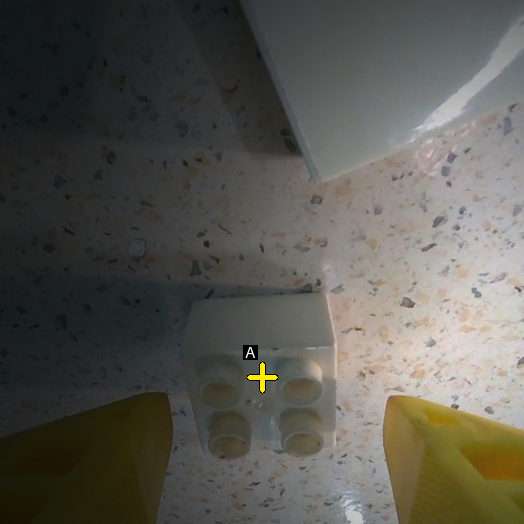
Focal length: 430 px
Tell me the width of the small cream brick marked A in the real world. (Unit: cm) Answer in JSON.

{"result_cm": 3.1}

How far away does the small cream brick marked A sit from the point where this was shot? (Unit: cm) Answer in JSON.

{"result_cm": 8.7}

